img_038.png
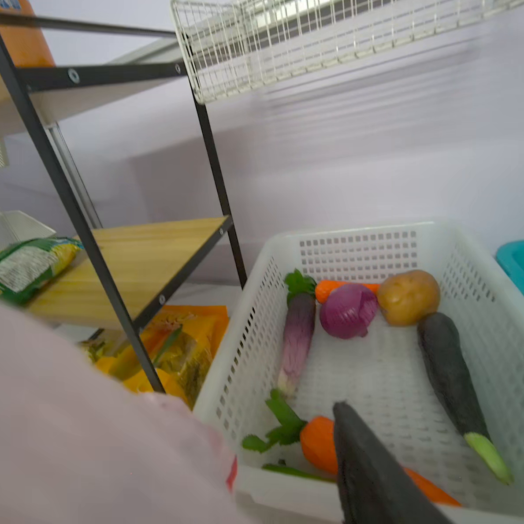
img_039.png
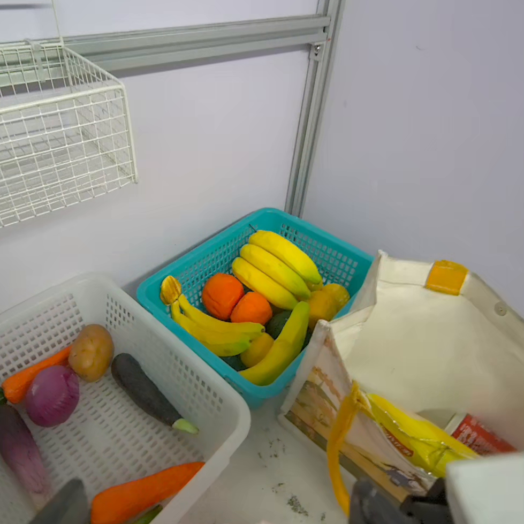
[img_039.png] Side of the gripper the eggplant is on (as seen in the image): left
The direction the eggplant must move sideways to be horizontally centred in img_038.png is left.
